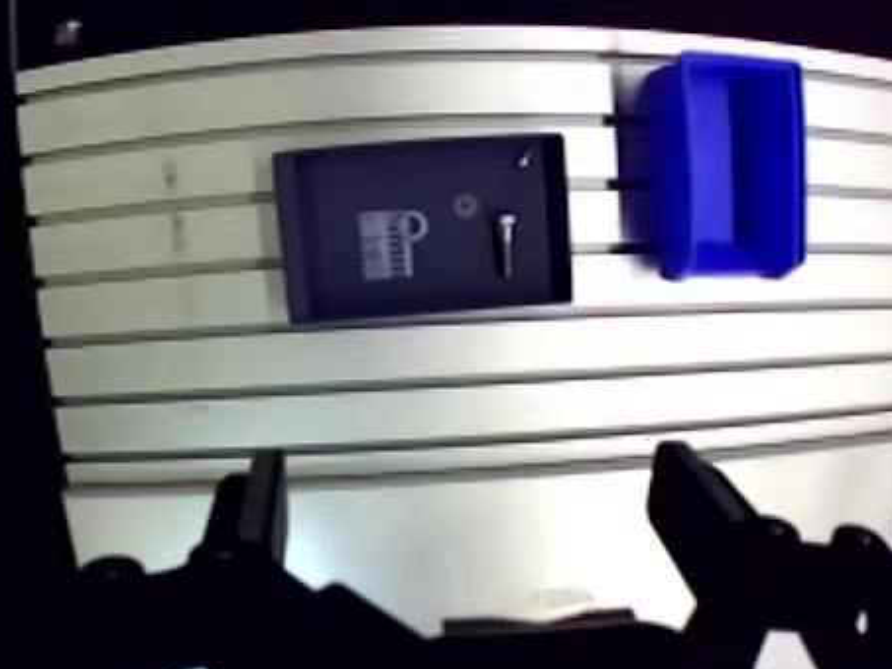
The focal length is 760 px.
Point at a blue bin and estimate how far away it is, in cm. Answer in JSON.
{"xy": [719, 156], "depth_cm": 52.9}
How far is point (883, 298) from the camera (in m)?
0.56
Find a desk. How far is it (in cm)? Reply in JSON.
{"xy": [491, 404], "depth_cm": 58.9}
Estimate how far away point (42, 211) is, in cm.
55.8
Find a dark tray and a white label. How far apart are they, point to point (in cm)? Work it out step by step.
Dark tray: at (335, 185), depth ≈ 54.2 cm
White label: at (388, 246), depth ≈ 55.3 cm
Gap across the image ≈ 5.9 cm
Depth gap = 55.3 - 54.2 = 1.1 cm
Straight-line distance = sqrt(gap across the image^2 + depth gap^2) = sqrt(5.9^2 + 1.1^2) = 6.0 cm
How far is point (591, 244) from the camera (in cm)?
55.9
